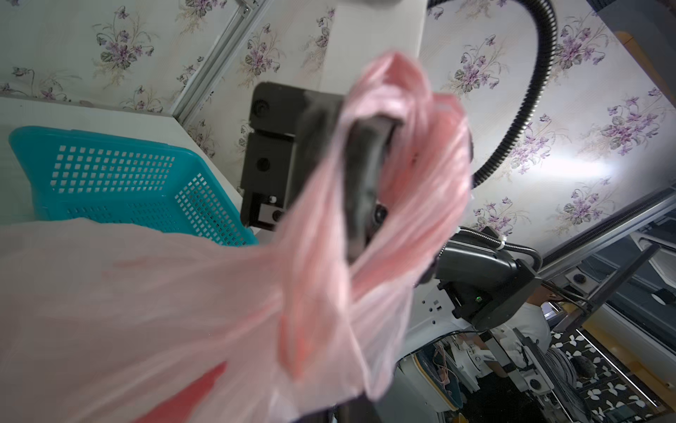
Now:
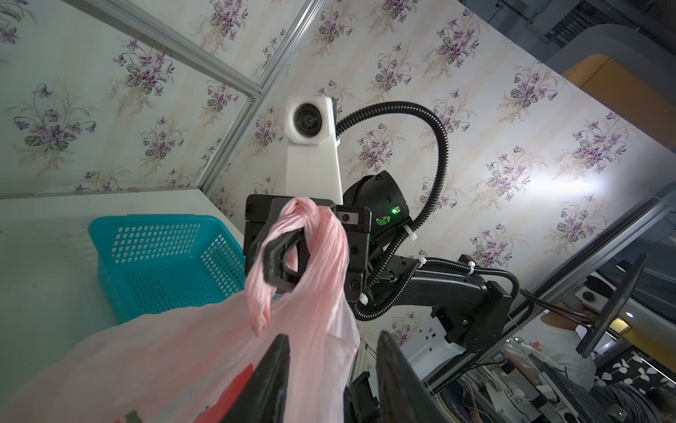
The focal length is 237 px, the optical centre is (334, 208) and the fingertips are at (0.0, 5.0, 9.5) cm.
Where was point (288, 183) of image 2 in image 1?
[326, 75]
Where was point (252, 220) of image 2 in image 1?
[260, 129]
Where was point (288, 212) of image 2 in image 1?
[376, 78]
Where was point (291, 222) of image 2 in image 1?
[393, 96]
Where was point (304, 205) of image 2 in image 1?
[409, 77]
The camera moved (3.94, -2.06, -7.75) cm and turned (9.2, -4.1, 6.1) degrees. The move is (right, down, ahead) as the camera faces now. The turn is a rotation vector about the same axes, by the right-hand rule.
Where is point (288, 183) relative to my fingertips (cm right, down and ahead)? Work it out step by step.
Same point in image 1: (326, 75)
Lens distortion: small
Corrected for the turn = (326, 75) rotated by (-9.2, 4.1, -6.1) degrees = (332, 122)
Shift in y = 122 - 183 = -61 px
Pixels from centre = 122 - 208 = -86 px
Depth = (focal length * move down - pixels from centre * move ahead) / shift = (237 * (-2.06) - (-86) * (-7.75)) / (-61) = (-488.22 - 666.5) / (-61) = -1154.72 / (-61) = 18.9 cm
Right of the camera = (x - centre x) * depth / focal length = (288 - 334) * 18.9 / 237 = -3.7 cm
Down from the camera = (y - centre y) * depth / focal length = (183 - 208) * 18.9 / 237 = -2.0 cm
Offset = (right, down, depth) - fingertips = (-3.7, -2.0, 18.9) - (0.0, 5.0, 9.5) = (-3.7, -7.0, 9.4) cm
If I closed now, would that point be between the fingertips? no
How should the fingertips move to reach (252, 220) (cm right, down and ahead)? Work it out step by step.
Same point in image 1: (260, 129)
Lens distortion: small, but non-square pixels can throw off triangulation
Depth ≈ 18.6 cm
Right of the camera = (x - centre x) * depth / focal length = (252 - 334) * 18.6 / 237 = -6.4 cm
Down from the camera = (y - centre y) * depth / focal length = (220 - 208) * 18.6 / 237 = 0.9 cm
Offset = (right, down, depth) - fingertips = (-6.4, 0.9, 18.6) - (0.0, 5.0, 9.5) = (-6.4, -4.1, 9.1) cm
If I closed now, would that point be between the fingertips? no
